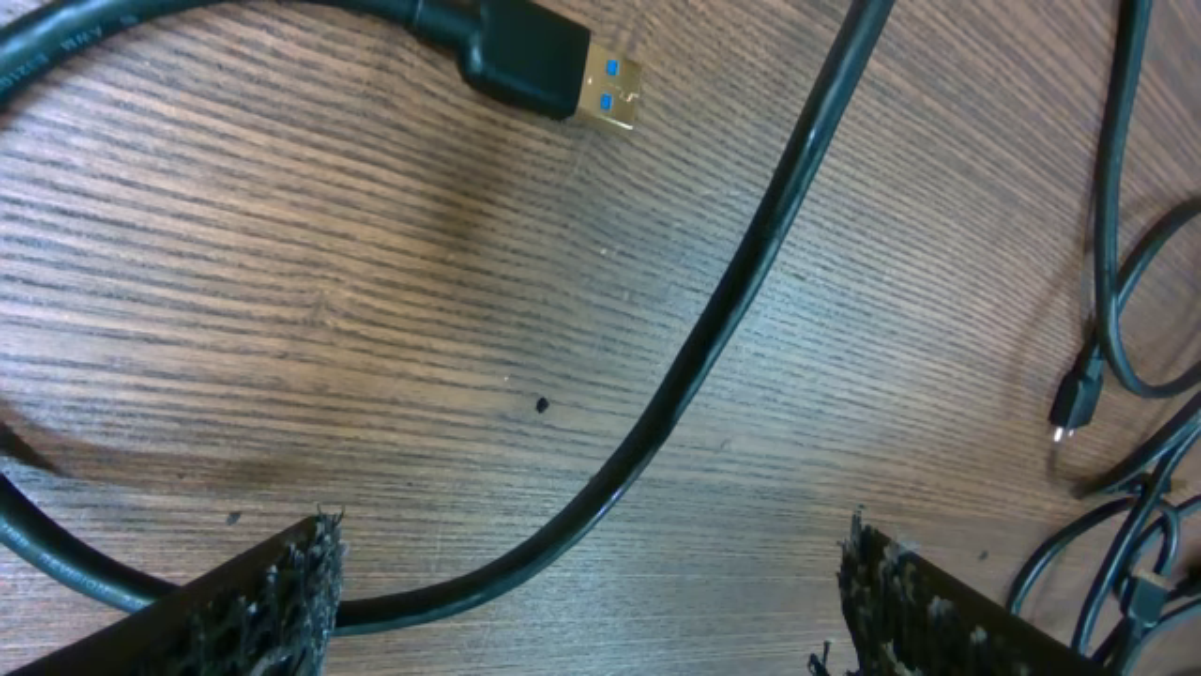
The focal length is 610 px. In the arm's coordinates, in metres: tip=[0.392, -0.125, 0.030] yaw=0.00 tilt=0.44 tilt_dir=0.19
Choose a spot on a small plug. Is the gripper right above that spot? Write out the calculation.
Small plug: pixel (1066, 406)
Spot straight below the gripper: (514, 429)
Offset right in the image ≈ 0.212 m
Offset up in the image ≈ -0.038 m (measured parallel to the ground, though from here the point appears above the landing spot)
Image right, in the arm's axes = (cos(yaw), sin(yaw)) = (cos(0.00), sin(0.00)) = (1.000, 0.000)
Image up, in the arm's axes = (-sin(yaw), cos(yaw)) = (0.000, 1.000)
Move = offset right × image right + offset up × image up = 0.212 × (1.000, 0.000) + (-0.038) × (0.000, 1.000) = (0.212, -0.038) m
New position = tip + move = (0.392, -0.125) + (0.212, -0.038) = (0.604, -0.163) m
Length of the move = √(0.212² + (-0.038)²) = 0.215 m
Lined up (within 0.02 m)? 0.215 ≥ 0.02, so no
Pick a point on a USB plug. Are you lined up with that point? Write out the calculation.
USB plug: pixel (556, 68)
Spot straight below the gripper: (514, 429)
Offset right in the image ≈ 0.006 m
Offset up in the image ≈ 0.071 m
Image right, in the arm's axes = (cos(yaw), sin(yaw)) = (cos(0.00), sin(0.00)) = (1.000, 0.000)
Image up, in the arm's axes = (-sin(yaw), cos(yaw)) = (0.000, 1.000)
Move = offset right × image right + offset up × image up = 0.006 × (1.000, 0.000) + 0.071 × (0.000, 1.000) = (0.006, 0.071) m
New position = tip + move = (0.392, -0.125) + (0.006, 0.071) = (0.398, -0.054) m
Length of the move = √(0.006² + 0.071²) = 0.071 m
Lined up (within 0.02 m)? 0.071 ≥ 0.02, so no
